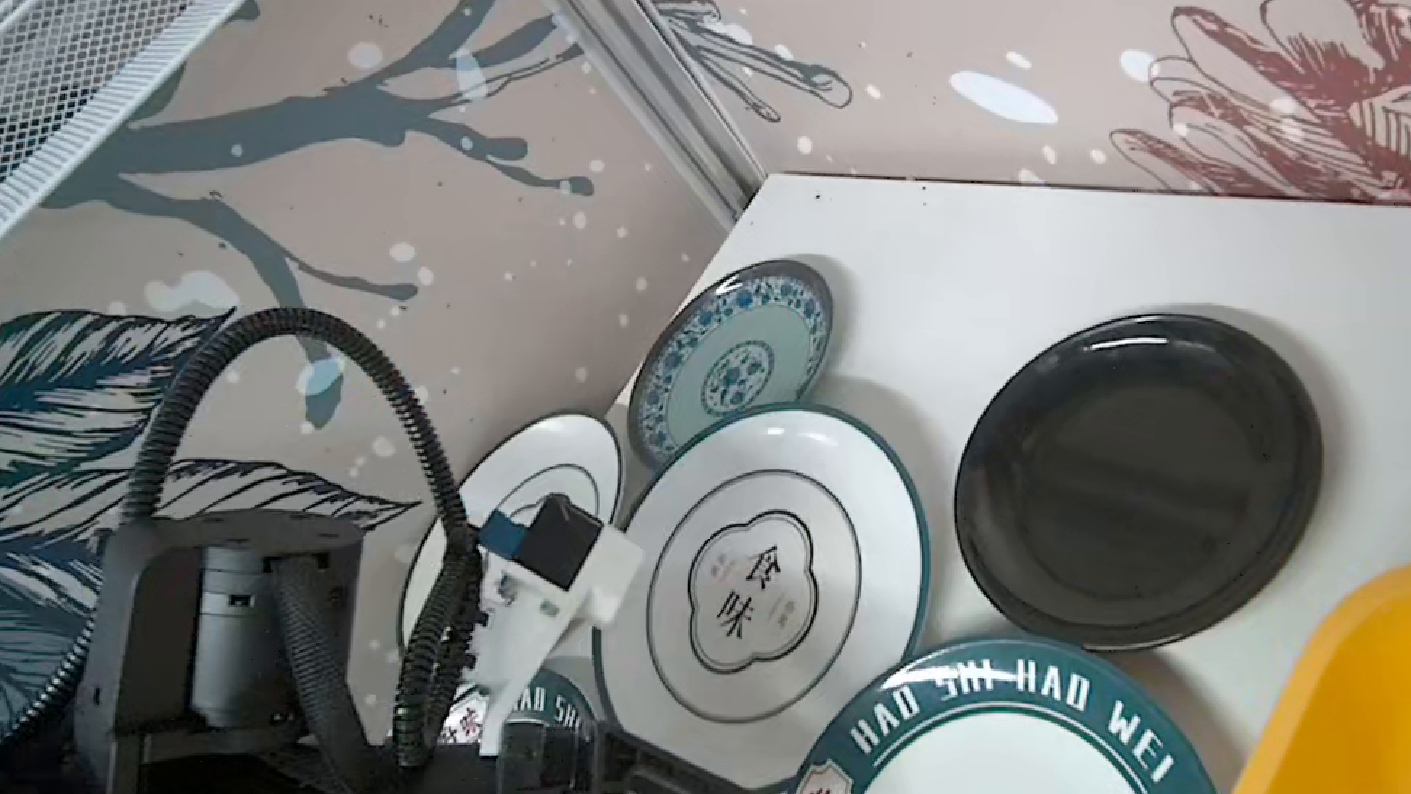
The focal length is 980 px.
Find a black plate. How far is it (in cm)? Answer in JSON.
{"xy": [1140, 457], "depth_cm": 42.3}
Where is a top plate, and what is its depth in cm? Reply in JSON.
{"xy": [743, 343], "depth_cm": 62.0}
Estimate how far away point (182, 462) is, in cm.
56.2
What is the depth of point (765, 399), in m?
0.577
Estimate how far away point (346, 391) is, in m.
0.618
